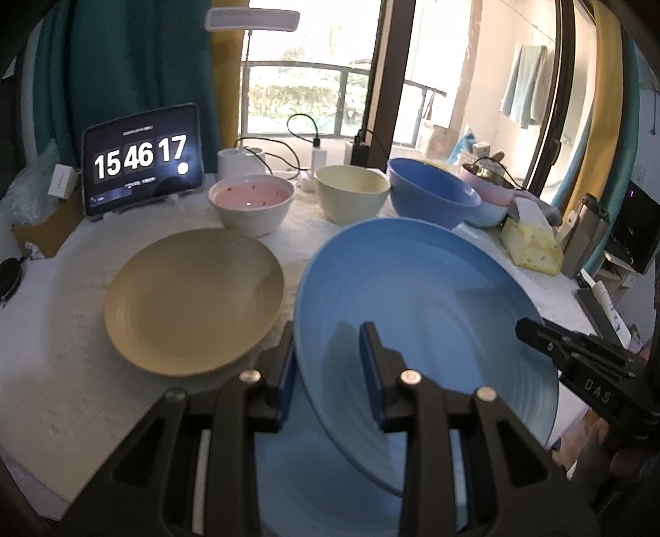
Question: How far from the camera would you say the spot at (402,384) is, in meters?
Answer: Roughly 0.07 meters from the viewpoint.

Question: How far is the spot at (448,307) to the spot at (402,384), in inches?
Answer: approx 5 inches

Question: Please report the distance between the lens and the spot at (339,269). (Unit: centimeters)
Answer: That's 15 centimeters.

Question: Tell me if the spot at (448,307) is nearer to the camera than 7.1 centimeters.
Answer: no

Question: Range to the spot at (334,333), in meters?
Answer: 0.13 meters from the camera.

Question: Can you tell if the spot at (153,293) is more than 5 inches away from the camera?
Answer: yes

